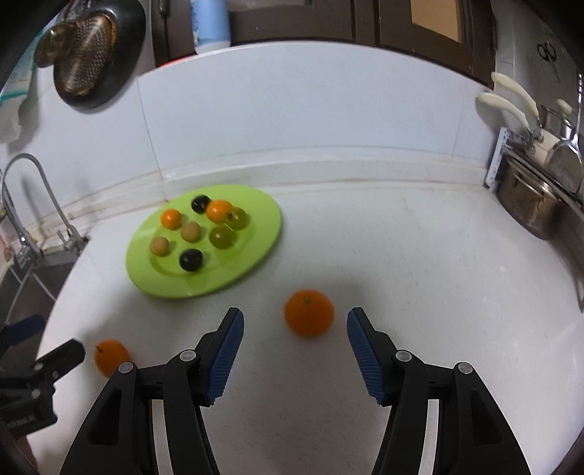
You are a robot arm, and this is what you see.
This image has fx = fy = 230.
Is point (x=289, y=215) out past 0.14 m from the camera?
(1) No (2) Yes
Answer: 2
How far is the white wall tiles near (x=292, y=110) from where the picture was taken?
(1) 0.15 m (2) 0.30 m
Answer: 2
Check which of point (x=431, y=248) and point (x=265, y=148) is farther from the camera.
(1) point (x=431, y=248) (2) point (x=265, y=148)
Answer: 2
Is point (x=467, y=322) or is point (x=124, y=287) the farther one from the camera?
(1) point (x=467, y=322) (2) point (x=124, y=287)
Answer: 2
What distance is there between the white wall tiles near (x=292, y=110) and point (x=431, y=248)?
(1) 1.28 m (2) 0.60 m (3) 0.28 m
Answer: 3
Which sits closer to the camera, point (x=352, y=201) or point (x=379, y=284), in this frame?
(1) point (x=379, y=284) (2) point (x=352, y=201)
Answer: 1
